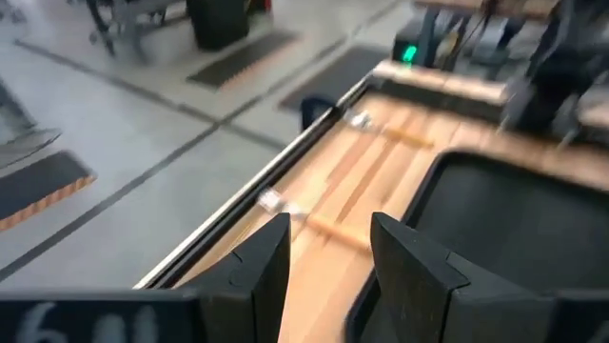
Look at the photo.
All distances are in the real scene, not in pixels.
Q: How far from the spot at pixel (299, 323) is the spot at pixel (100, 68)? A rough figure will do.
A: 3.5 m
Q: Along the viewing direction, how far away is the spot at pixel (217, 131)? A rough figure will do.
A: 2.2 m
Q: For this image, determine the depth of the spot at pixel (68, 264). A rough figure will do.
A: 1.4 m
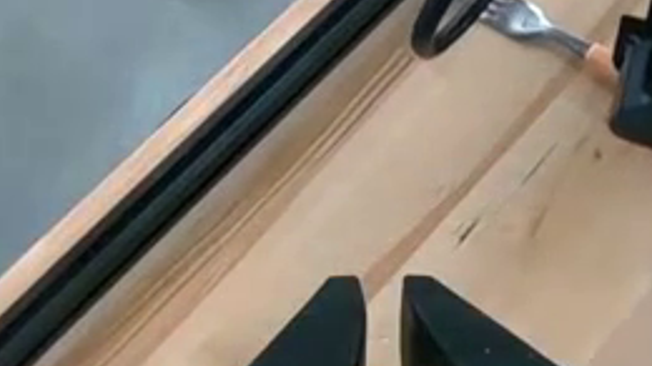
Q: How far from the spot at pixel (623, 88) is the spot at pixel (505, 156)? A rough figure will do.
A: 0.1 m
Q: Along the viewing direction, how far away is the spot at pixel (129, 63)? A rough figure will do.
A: 1.5 m
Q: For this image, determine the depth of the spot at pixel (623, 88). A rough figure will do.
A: 0.3 m
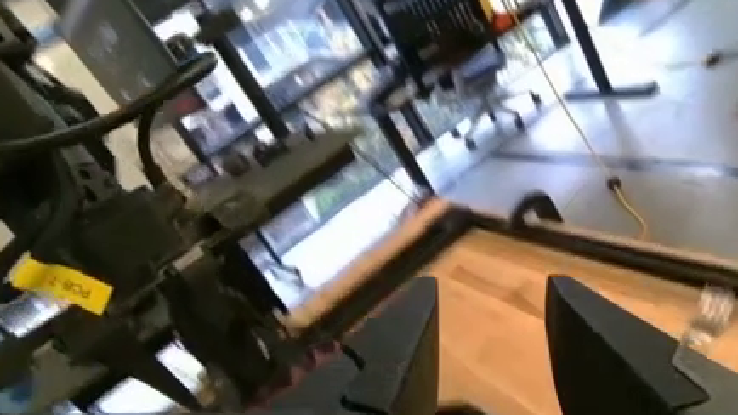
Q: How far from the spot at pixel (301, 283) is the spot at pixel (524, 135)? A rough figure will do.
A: 1.7 m
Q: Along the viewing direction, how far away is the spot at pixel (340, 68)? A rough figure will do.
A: 3.8 m
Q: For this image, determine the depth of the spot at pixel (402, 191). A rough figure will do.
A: 3.5 m
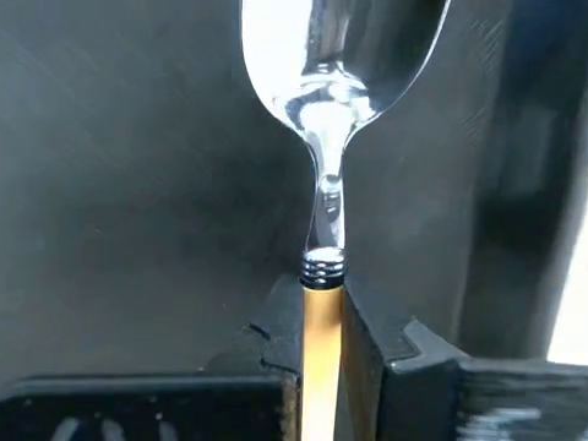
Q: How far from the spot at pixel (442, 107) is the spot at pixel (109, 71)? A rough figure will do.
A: 0.1 m
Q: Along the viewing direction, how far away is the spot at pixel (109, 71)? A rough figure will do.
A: 0.1 m
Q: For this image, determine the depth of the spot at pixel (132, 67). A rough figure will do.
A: 0.1 m
